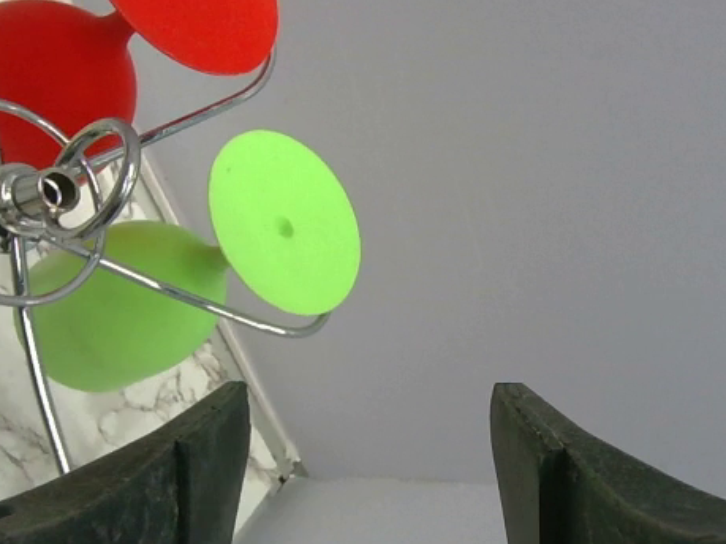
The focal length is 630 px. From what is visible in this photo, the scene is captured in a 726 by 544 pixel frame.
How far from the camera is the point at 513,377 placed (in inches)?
22.48

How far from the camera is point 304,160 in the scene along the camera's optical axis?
268 millimetres

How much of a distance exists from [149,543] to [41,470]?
1.572 feet

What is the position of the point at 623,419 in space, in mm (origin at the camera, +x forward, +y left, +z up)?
(538, -235, -133)

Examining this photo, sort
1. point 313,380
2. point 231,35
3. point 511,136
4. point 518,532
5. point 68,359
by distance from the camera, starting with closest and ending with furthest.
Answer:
1. point 518,532
2. point 231,35
3. point 68,359
4. point 511,136
5. point 313,380

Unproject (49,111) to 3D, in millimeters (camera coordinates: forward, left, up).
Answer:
(258, 124, 63)

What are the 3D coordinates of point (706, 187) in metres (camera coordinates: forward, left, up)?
(0.424, -0.240, 0.059)

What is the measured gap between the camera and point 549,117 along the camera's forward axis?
452 mm

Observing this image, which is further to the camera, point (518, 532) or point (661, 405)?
point (661, 405)

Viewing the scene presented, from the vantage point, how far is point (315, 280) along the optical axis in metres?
0.249

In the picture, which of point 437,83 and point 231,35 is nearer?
point 231,35

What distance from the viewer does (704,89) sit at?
39.9 cm

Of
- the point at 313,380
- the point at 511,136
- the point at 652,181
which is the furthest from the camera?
the point at 313,380

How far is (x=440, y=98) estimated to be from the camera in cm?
48.2

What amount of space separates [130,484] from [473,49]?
0.430 metres

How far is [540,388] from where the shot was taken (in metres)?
0.563

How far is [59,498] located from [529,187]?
446 mm

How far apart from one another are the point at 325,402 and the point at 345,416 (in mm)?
28

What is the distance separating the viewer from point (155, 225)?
297mm

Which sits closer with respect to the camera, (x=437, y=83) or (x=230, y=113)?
(x=437, y=83)

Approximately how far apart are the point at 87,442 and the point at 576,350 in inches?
16.71

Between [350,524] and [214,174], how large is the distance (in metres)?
0.550

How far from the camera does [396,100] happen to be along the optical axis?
1.636 ft
